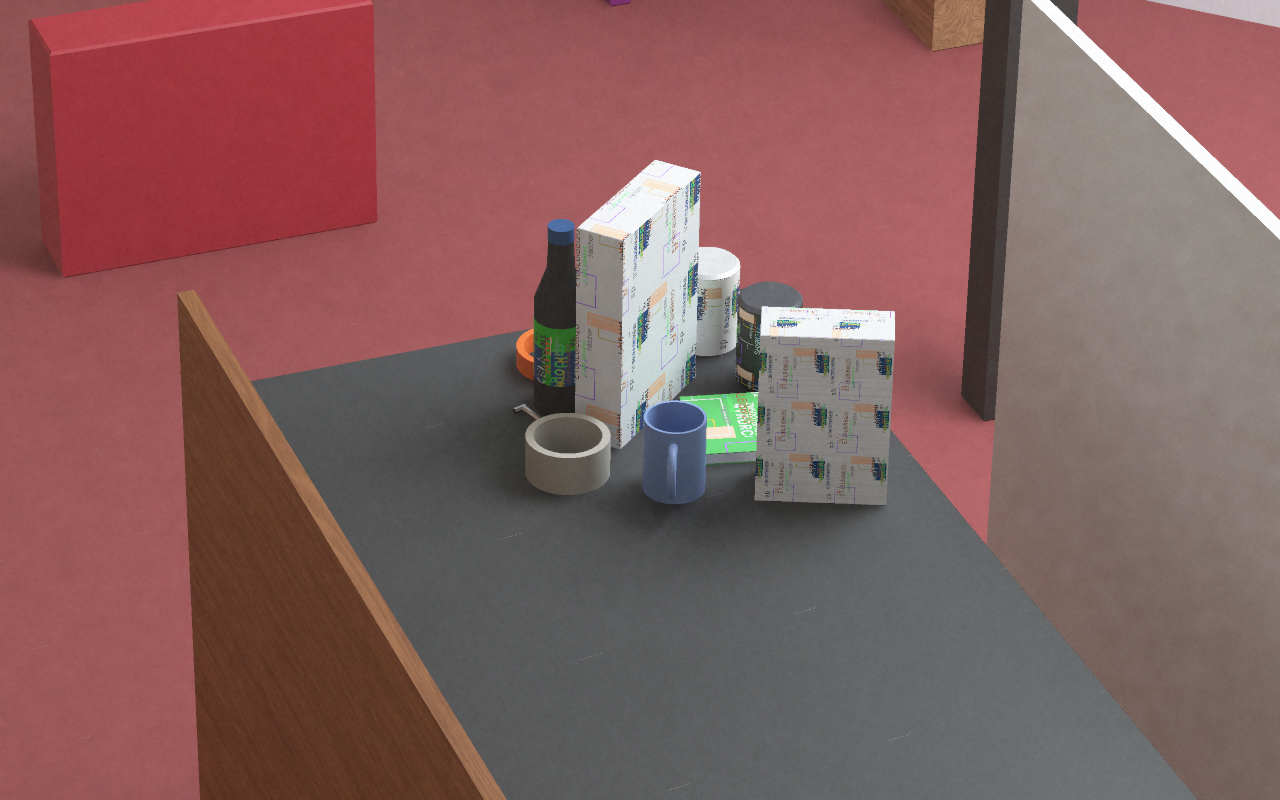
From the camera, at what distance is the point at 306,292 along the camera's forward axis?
6.785 metres

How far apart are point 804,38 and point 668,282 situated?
2627mm

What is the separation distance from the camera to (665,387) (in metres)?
5.035

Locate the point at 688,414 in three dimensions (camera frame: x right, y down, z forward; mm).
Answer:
(53, 16, 4888)

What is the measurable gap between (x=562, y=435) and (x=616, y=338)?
13.3 cm

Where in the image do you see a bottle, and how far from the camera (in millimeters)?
(556, 324), 4963 millimeters

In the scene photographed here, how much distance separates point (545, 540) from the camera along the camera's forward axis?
15.782ft

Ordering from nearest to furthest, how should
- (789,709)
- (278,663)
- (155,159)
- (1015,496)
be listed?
(789,709), (278,663), (1015,496), (155,159)

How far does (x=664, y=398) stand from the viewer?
5.040 meters

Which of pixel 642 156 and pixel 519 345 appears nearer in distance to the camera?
pixel 519 345

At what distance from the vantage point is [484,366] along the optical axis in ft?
16.789

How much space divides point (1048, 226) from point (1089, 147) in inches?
6.80

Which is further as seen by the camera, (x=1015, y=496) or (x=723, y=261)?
(x=1015, y=496)

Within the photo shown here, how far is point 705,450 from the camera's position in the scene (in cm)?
487.1

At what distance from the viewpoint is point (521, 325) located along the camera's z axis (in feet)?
22.017

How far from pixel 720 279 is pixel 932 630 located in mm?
598

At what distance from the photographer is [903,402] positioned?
6.539 meters

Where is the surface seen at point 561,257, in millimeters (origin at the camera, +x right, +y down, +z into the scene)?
(-87, -158, 4935)
